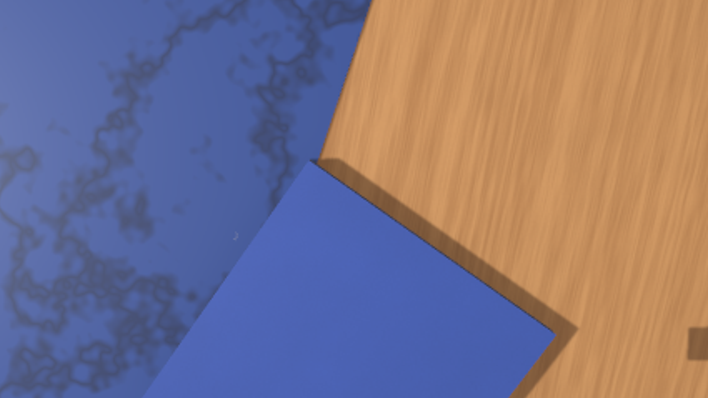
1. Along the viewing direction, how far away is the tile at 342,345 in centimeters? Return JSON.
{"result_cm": 18.5}
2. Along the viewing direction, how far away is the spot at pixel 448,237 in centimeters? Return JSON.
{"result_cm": 18.7}
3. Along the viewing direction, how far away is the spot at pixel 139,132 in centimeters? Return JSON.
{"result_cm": 18.5}
